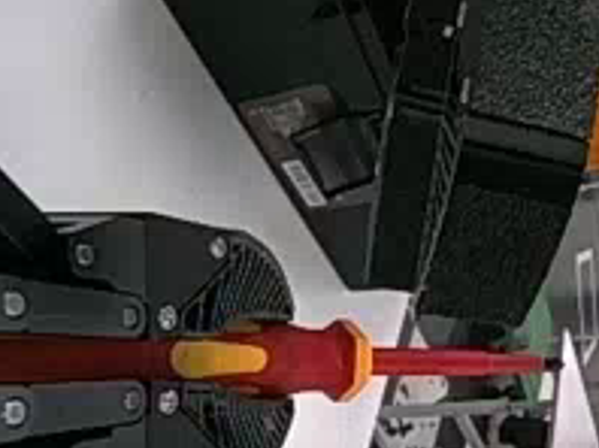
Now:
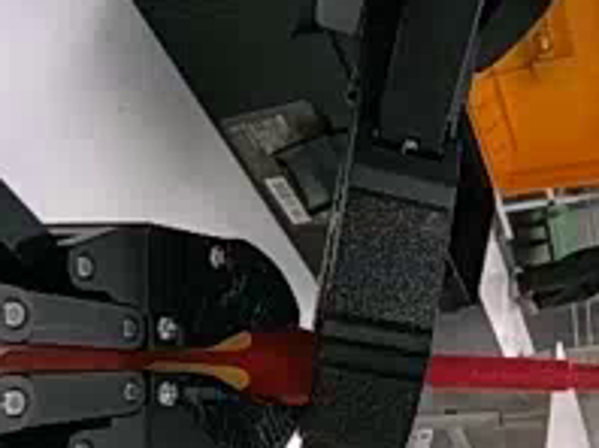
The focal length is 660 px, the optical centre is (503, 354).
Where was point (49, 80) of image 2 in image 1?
[77, 62]
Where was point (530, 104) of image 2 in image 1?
hidden
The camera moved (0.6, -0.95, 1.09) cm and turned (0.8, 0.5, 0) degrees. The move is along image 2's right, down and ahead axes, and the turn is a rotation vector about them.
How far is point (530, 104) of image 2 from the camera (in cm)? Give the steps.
In image 1: hidden, so can't triangulate
Depth ≈ 69.3 cm
